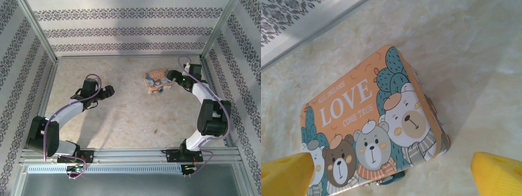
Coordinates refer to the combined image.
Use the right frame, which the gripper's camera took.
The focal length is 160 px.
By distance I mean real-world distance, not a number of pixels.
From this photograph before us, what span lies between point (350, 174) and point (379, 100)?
3.28 inches

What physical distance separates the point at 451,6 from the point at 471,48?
7.6cm

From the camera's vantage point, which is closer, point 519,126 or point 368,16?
point 519,126

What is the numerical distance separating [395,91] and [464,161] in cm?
11.2

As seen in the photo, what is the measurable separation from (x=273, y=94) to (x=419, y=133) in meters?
0.488

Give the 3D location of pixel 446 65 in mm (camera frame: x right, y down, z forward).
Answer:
(74, -46, 216)

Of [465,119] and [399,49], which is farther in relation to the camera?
[399,49]

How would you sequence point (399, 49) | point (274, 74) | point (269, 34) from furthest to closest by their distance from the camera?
point (274, 74) → point (269, 34) → point (399, 49)

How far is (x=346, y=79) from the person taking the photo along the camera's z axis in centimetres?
20.1

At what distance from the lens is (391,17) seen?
0.943ft

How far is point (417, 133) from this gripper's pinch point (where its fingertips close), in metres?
0.052

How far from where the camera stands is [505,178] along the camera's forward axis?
0.224ft

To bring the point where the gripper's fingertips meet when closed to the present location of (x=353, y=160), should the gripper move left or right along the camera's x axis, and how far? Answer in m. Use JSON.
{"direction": "left", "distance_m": 0.040}

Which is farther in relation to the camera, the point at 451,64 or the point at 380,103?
the point at 451,64

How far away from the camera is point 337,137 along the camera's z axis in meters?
0.188

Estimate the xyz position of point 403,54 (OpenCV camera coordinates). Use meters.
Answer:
(0.019, -0.073, 0.256)

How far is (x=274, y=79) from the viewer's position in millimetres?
476

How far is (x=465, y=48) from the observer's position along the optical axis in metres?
0.208

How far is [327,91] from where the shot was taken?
215 millimetres

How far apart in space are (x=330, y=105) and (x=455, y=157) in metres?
0.166

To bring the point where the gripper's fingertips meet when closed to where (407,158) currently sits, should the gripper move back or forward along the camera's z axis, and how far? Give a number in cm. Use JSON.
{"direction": "forward", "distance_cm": 4.6}

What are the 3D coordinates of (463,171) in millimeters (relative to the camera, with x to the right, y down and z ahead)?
(80, 80, 179)

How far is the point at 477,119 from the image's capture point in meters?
0.183

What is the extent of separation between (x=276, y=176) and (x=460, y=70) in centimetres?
20.7

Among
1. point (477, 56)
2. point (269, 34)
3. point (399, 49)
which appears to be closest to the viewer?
point (477, 56)

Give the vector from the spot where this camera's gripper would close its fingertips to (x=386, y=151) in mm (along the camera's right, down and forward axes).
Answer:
(-6, 14, 58)

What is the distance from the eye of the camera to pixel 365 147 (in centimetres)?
16.4
